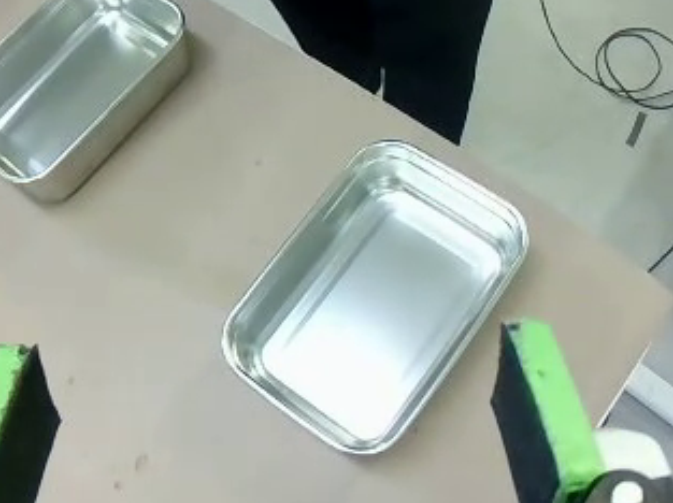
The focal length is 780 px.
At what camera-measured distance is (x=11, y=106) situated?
1.940ft

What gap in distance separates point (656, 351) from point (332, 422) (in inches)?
40.58

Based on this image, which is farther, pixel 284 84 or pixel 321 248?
pixel 284 84

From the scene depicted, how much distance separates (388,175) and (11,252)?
284mm

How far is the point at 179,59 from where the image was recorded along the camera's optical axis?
0.562 m

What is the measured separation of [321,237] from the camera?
0.508 metres

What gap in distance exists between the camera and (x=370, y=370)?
49.9 centimetres

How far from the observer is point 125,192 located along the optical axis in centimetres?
56.1

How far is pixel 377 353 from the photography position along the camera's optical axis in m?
0.502

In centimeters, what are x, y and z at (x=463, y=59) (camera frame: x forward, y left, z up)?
(109.4, -18.7, 27.5)

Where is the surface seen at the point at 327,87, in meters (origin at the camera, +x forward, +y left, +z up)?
(0.583, 0.006, 0.125)

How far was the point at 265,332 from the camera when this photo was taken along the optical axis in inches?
19.76

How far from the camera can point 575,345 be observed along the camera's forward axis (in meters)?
0.503

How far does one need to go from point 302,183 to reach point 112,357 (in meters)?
0.181

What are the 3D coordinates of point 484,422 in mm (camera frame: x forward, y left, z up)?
(485, -96, -109)

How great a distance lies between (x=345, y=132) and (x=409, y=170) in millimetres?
87

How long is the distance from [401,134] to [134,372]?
0.835 ft

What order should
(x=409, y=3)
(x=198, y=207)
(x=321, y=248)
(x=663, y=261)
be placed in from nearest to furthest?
(x=321, y=248) → (x=198, y=207) → (x=409, y=3) → (x=663, y=261)

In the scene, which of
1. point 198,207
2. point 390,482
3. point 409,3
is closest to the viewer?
point 390,482

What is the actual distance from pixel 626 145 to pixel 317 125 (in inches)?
43.43

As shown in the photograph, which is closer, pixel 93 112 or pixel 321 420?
pixel 321 420

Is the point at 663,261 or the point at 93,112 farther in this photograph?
the point at 663,261

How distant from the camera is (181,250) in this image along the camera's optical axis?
0.542m
